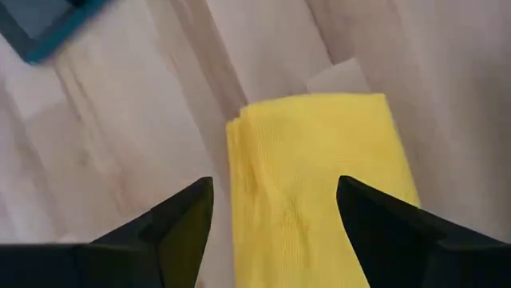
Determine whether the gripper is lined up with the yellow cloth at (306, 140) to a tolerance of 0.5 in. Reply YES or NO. NO
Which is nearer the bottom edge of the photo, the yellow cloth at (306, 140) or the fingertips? the fingertips
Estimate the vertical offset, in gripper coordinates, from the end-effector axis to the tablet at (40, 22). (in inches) up 3
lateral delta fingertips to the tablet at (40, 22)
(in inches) left 7
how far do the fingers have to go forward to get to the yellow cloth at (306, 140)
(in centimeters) 8
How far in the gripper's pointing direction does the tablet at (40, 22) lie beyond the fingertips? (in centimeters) 13
